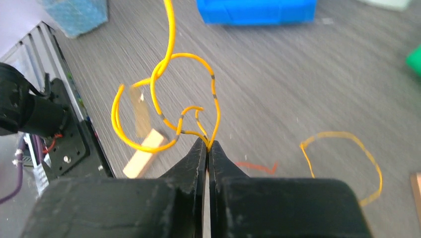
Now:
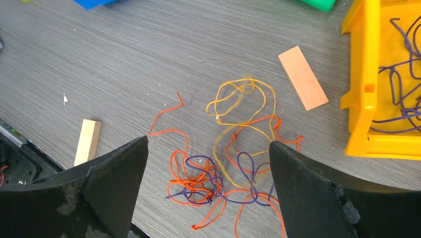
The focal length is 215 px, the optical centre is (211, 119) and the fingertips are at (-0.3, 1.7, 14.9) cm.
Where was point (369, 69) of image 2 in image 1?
out of view
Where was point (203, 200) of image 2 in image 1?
out of view
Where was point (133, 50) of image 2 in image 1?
[234, 83]
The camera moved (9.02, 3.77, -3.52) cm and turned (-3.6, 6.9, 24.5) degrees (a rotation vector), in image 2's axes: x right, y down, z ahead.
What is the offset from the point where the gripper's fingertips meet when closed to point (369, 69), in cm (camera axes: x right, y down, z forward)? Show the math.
In image 1: out of view, so can't triangulate
Depth ≈ 17.0 cm
Right of the camera = (x − centre x) × depth / focal length = (369 − 211) × 17.0 / 215 = 12.5 cm
Down from the camera = (y − centre y) × depth / focal length = (69 − 119) × 17.0 / 215 = -4.0 cm
From the fingertips = (right, down, depth) − fingertips = (12.5, -4.0, 17.0) − (-0.3, 1.7, 14.9) = (12.8, -5.7, 2.1) cm
If I closed now, would that point be between the fingertips? no
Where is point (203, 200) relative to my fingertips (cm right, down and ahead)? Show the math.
In image 1: out of view, so can't triangulate
Depth ≈ 27.5 cm
Right of the camera = (x − centre x) × depth / focal length = (203 − 211) × 27.5 / 215 = -1.0 cm
Down from the camera = (y − centre y) × depth / focal length = (200 − 119) × 27.5 / 215 = 10.4 cm
From the fingertips = (right, down, depth) − fingertips = (-1.0, 10.4, 27.5) − (-0.3, 1.7, 14.9) = (-0.7, 8.7, 12.6) cm
If I closed now, would that point be between the fingertips? no
